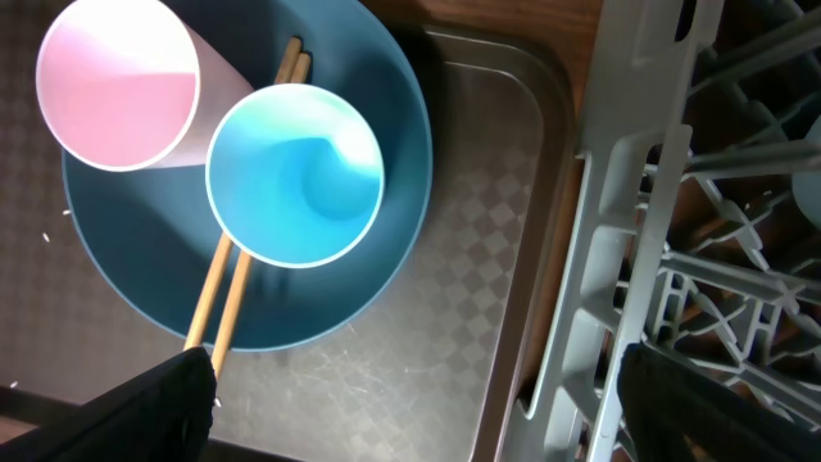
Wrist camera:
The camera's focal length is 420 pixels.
Q: To approach the pinkish-white cup at (141, 89) from its side facing toward the gripper, should you come in from the right or left, in the camera's view? Format: JSON
A: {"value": "right"}
Q: If a printer prints this photo starting from its top edge, which of the light blue cup at (295, 168) or the pinkish-white cup at (141, 89) gets printed first? Format: JSON
A: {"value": "the pinkish-white cup"}
Q: Cropping in from just one edge, from which edge, top or bottom, would the light blue cup at (295, 168) survive longer than the pinkish-white cup at (141, 89)? Format: JSON
A: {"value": "top"}
Q: If you cropped inward from the right edge of this photo, which would be cut off first, the pinkish-white cup at (141, 89) or the light blue cup at (295, 168)? Format: JSON
A: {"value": "the light blue cup"}
Q: When adding a border on one side to centre the large round blue plate at (144, 218), which side is left without a border, right or left? Format: JSON
A: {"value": "right"}
